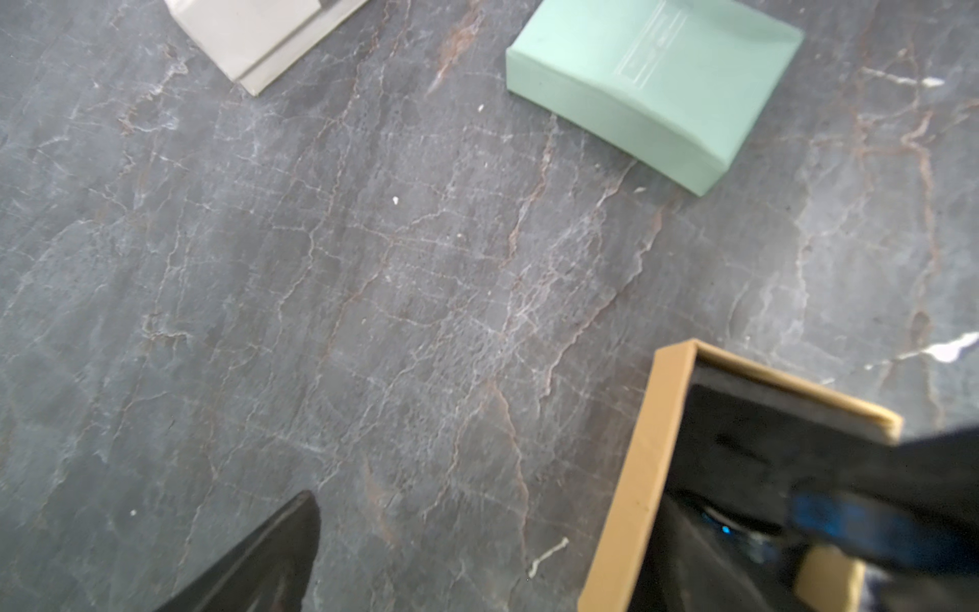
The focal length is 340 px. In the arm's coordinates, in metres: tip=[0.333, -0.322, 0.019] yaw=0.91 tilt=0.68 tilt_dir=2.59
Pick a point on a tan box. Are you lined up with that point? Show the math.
Tan box: at (831, 575)
Spot straight below the gripper: (491, 487)
Offset right in the picture ≈ 0.080 m
Offset up in the picture ≈ -0.010 m
Picture right, in the arm's axes = (cos(yaw), sin(yaw)) = (cos(0.91), sin(0.91)) = (0.614, 0.790)
Picture up, in the arm's axes = (-sin(yaw), cos(yaw)) = (-0.790, 0.614)
Move = offset right · picture right + offset up · picture up = 0.080 · (0.614, 0.790) + (-0.010) · (-0.790, 0.614) = (0.057, 0.057) m
New position = tip + move = (0.333, -0.322) + (0.057, 0.057) = (0.390, -0.265) m
Distance to move = √(0.057² + 0.057²) = 0.081 m
Lined up (within 0.02 m)? 0.081 ≥ 0.02, so no
